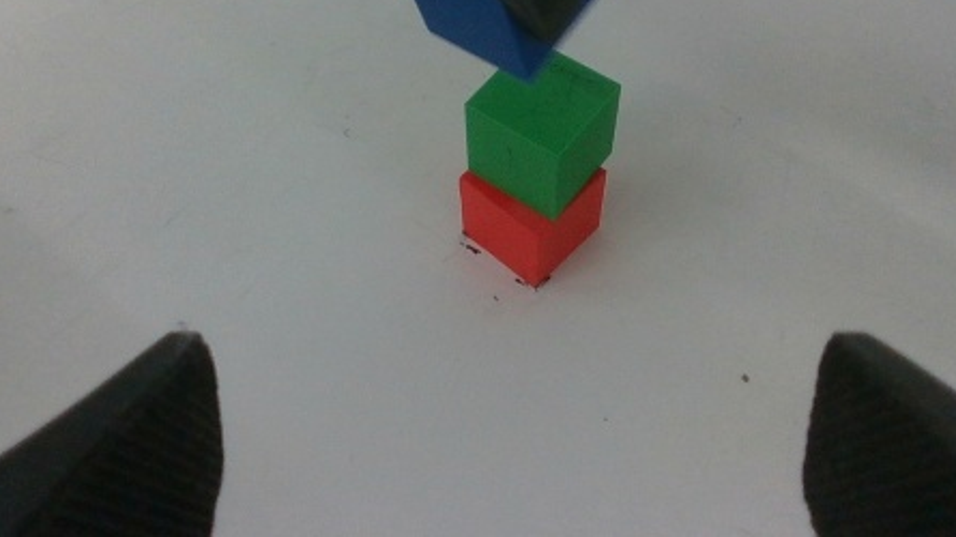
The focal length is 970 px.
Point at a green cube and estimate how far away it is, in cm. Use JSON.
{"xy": [540, 125], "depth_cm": 40.6}
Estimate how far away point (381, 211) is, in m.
0.509
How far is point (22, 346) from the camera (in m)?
0.476
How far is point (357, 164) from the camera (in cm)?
52.7
